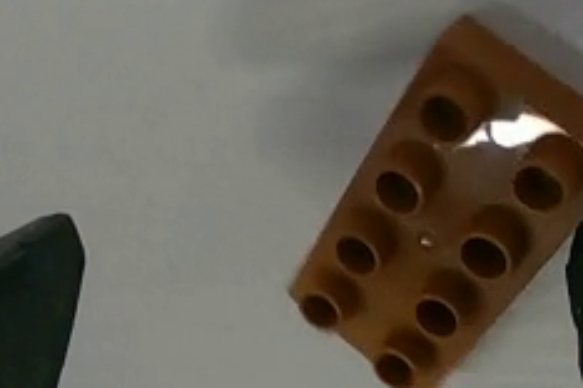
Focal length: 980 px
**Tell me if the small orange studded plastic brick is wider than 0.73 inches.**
yes

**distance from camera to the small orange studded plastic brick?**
roughly 5.6 inches

